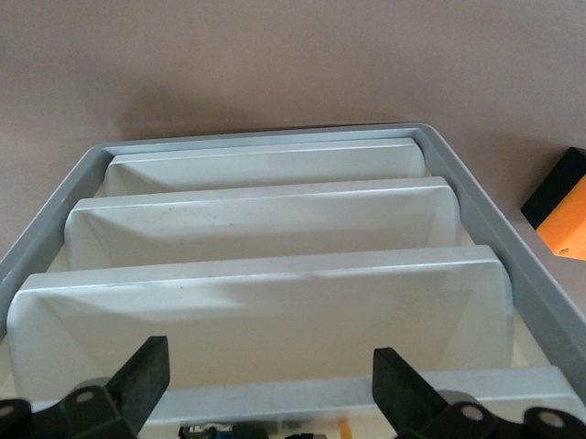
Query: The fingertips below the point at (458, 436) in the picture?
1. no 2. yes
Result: 1. no
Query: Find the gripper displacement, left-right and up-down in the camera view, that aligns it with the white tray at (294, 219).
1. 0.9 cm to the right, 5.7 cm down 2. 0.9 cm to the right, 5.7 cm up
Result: 2. 0.9 cm to the right, 5.7 cm up
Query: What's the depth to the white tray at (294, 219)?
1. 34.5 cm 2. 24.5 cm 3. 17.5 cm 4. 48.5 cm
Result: 2. 24.5 cm
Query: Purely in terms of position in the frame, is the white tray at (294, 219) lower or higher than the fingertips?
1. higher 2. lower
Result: 1. higher
